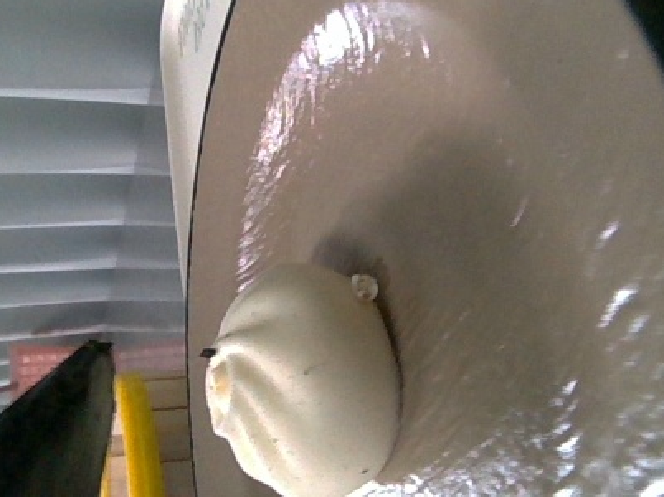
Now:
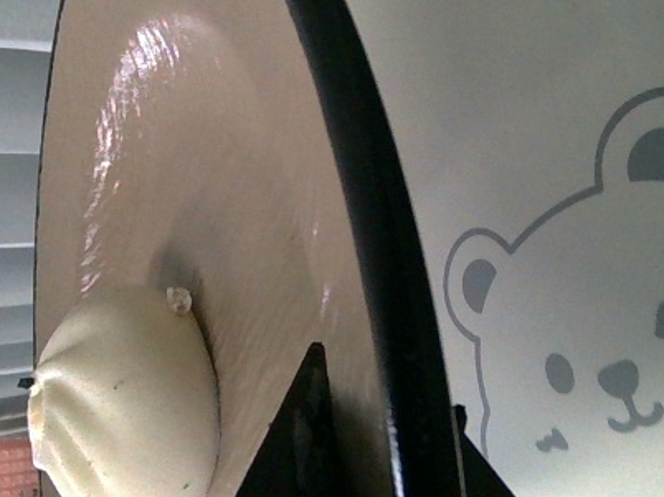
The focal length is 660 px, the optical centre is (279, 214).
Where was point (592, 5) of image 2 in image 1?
out of view
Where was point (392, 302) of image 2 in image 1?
on the gripper
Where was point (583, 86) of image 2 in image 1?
out of view
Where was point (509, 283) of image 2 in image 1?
out of view
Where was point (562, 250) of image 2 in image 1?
out of view
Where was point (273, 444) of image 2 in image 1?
on the gripper
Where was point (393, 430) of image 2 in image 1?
on the gripper
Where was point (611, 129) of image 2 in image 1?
out of view
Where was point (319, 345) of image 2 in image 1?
on the gripper
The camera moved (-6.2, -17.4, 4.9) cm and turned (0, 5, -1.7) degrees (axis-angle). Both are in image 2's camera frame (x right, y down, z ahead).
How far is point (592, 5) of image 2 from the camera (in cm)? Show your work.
Match in image 1: out of view, so can't triangulate
Estimated depth ~ 15.6 cm
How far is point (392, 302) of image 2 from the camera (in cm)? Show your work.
Match in image 1: it moves with the camera, so can't triangulate
Estimated depth ~ 6.1 cm
